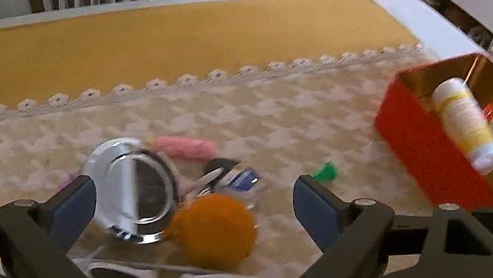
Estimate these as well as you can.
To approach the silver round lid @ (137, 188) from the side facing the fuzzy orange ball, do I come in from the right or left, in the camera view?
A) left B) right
B)

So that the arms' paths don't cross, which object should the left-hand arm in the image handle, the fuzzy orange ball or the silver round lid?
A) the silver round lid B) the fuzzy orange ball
A)

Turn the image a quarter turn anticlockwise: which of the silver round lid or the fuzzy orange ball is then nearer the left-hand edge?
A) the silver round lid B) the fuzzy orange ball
A)

